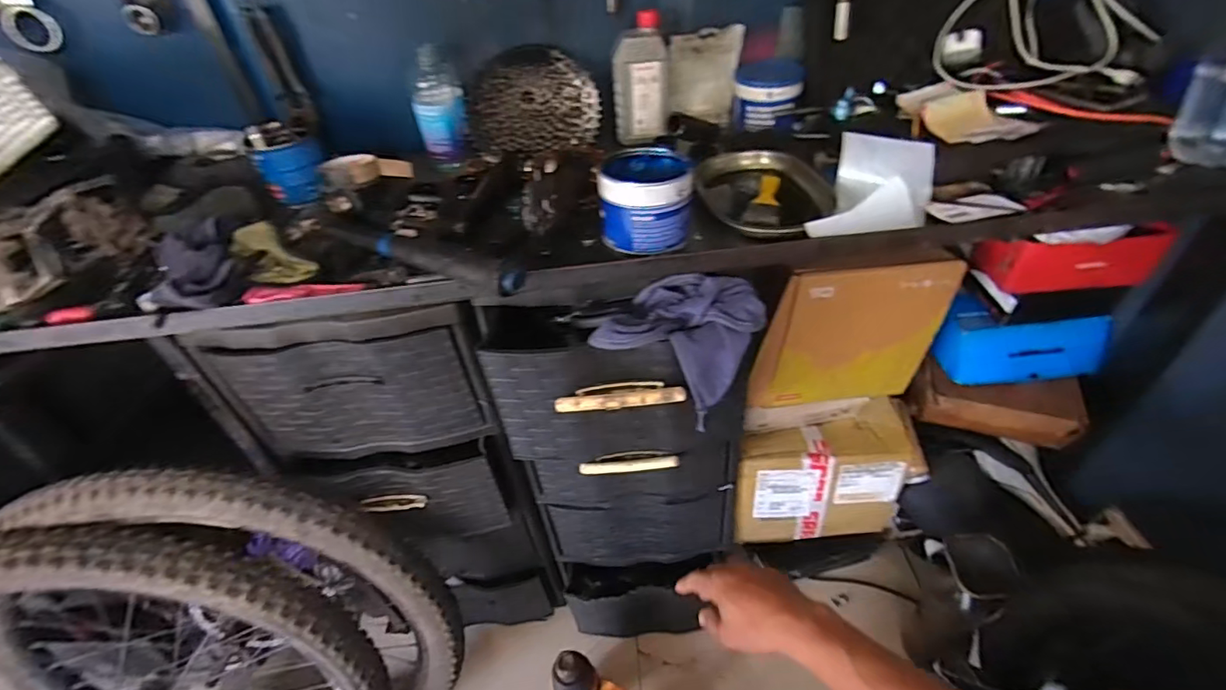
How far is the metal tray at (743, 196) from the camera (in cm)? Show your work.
Endpoints: (696, 194), (835, 194)
Actual span ≈ 17.5 cm
Span in pixels = 835 - 696 = 139 px
Focal length ≈ 540 px
Distance from the camera = focal length * actual span / span in pixels = 540 * 17.5 / 139 = 68.0 cm
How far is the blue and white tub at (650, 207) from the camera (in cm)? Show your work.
Endpoints: (645, 147), (645, 255)
Actual span ≈ 12.3 cm
Span in pixels = 255 - 147 = 108 px
Distance from the camera = focal length * actual span / span in pixels = 540 * 12.3 / 108 = 61.5 cm
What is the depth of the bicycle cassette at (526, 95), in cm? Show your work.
Endpoints: (465, 101), (601, 101)
Actual span ≈ 20.5 cm
Span in pixels = 601 - 465 = 136 px
Distance from the camera = focal length * actual span / span in pixels = 540 * 20.5 / 136 = 81.4 cm
